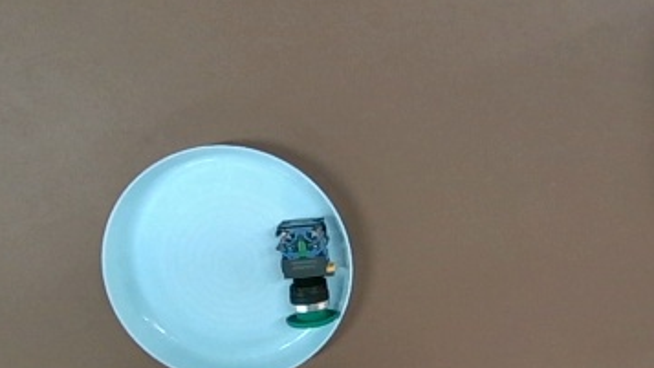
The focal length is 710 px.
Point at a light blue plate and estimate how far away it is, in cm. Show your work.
Location: (195, 284)
Edges: (138, 176), (314, 352)
Span in pixels = √((314 − 138)² + (352 − 176)²) = 249 px
Real span ≈ 18.3 cm
Distance from the camera = focal length × real span ÷ span in pixels = 710 × 18.3 ÷ 249 = 52.2 cm
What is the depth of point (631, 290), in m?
0.559
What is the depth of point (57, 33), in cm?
50.0
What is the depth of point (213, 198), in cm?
52.9
